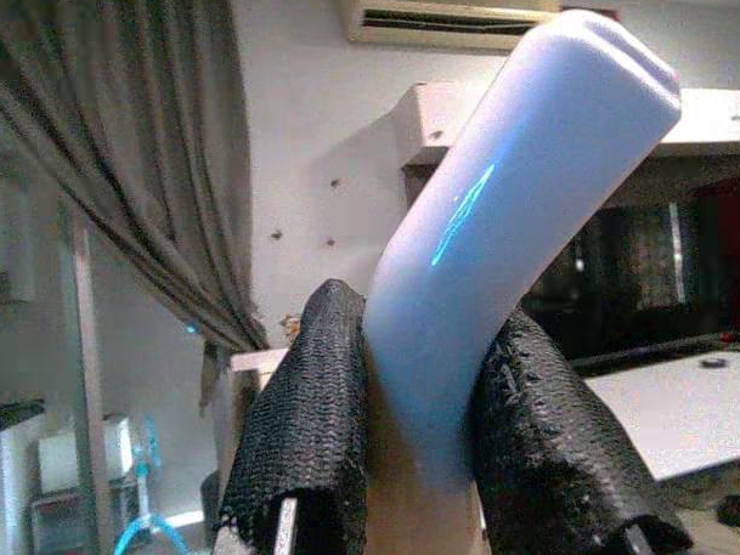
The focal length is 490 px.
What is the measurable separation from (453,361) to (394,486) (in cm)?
2.5

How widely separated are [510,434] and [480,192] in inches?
1.30

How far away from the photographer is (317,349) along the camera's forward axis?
71mm

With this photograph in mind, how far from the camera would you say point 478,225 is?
0.070 meters

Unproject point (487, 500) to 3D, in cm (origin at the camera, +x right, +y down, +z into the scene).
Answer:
(1.5, 2.9, 6.4)

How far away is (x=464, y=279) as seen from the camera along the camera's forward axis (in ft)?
0.232

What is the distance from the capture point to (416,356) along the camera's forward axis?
0.240 ft

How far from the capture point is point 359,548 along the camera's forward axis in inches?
2.64

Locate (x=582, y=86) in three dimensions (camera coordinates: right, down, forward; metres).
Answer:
(0.029, -0.026, 0.066)

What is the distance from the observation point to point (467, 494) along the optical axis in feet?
0.267

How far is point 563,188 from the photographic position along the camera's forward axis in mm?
69

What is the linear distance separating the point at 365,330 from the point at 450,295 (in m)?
0.016

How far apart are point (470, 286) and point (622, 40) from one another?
41mm

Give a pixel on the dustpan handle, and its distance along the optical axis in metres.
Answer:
(514, 215), 0.070 metres

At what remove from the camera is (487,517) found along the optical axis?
6.5cm
